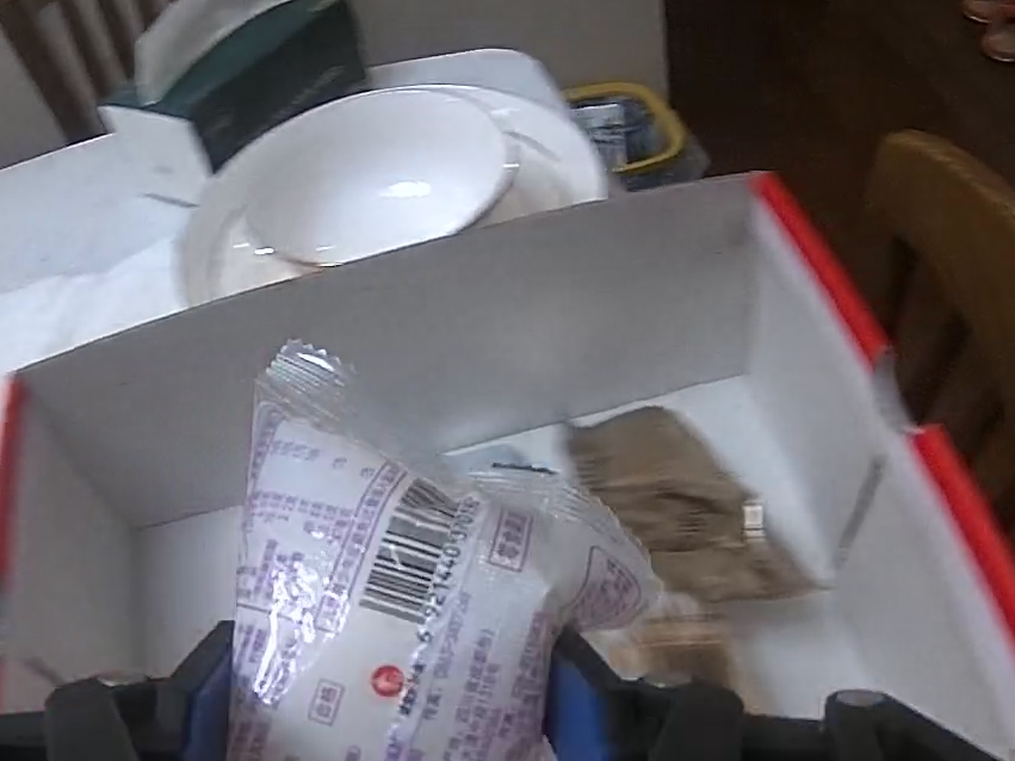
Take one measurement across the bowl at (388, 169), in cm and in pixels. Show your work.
Physical size ≈ 11.3 cm
Opposite edges: (248, 205), (507, 136)
Apparent size = √((507 - 248)² + (205 - 136)²) = 268 px
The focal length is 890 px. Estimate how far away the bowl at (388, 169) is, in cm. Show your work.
Distance from the camera = focal length · physical size / apparent size = 890 · 11.3 / 268 = 37.5 cm
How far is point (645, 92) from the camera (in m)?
1.265
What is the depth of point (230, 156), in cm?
48.5
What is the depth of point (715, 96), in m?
1.722
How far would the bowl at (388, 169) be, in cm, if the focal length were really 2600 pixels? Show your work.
Distance from the camera = focal length · physical size / apparent size = 2600 · 11.3 / 268 = 109.6 cm
